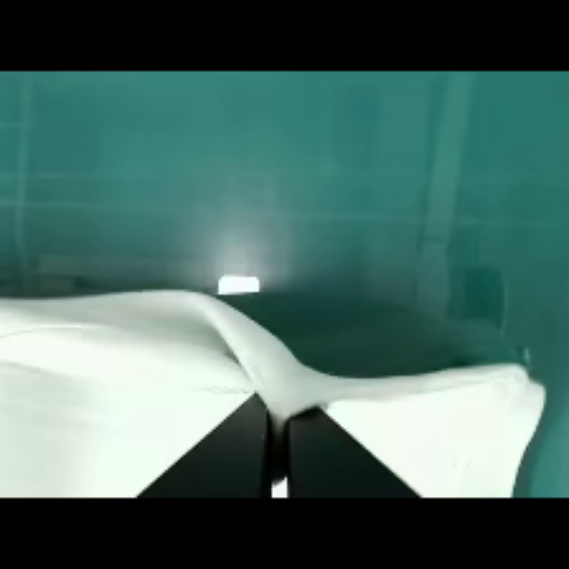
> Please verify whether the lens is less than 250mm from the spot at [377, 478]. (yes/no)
Yes
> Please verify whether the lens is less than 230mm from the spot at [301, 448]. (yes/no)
Yes
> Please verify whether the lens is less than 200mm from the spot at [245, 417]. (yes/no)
Yes
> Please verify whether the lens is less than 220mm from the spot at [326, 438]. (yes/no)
Yes
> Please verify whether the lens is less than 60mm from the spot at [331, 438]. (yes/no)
No
